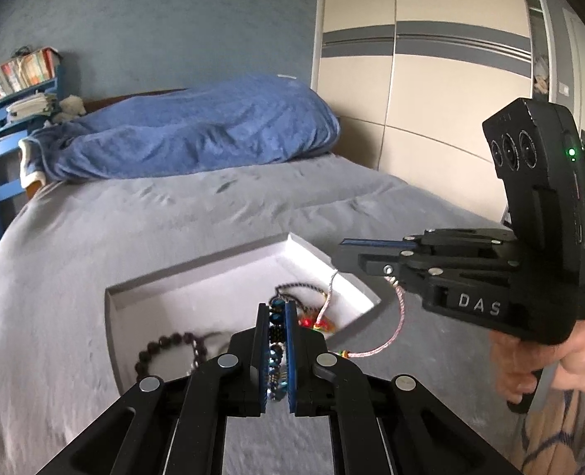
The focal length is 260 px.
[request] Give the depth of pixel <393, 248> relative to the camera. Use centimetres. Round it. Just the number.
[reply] 14
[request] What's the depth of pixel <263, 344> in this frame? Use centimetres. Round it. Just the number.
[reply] 9
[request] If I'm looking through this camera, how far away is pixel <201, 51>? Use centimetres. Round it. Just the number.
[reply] 132
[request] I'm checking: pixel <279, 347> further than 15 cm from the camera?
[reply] no
